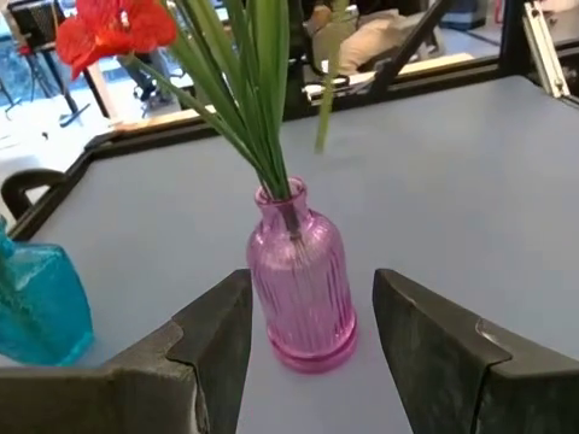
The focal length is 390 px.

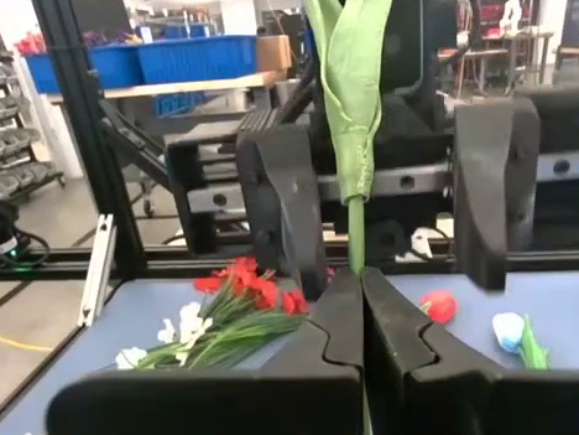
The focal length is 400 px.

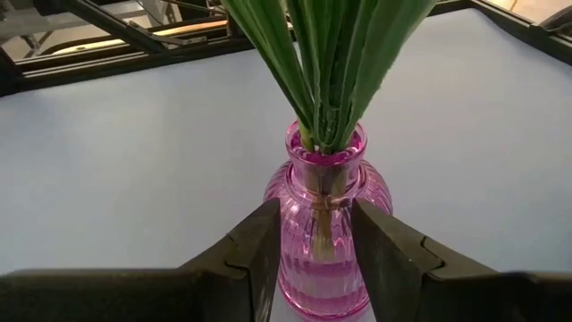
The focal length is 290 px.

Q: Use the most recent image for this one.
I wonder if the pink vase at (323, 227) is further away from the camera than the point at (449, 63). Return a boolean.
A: False
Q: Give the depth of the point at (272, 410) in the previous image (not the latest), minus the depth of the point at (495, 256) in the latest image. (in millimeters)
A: -163 millimetres.
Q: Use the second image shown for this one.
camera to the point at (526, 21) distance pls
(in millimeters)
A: Approx. 3941 millimetres.
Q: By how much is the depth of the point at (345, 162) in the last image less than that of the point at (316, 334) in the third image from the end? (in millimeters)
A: 155 millimetres.
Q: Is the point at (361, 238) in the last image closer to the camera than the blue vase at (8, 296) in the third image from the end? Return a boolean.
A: True
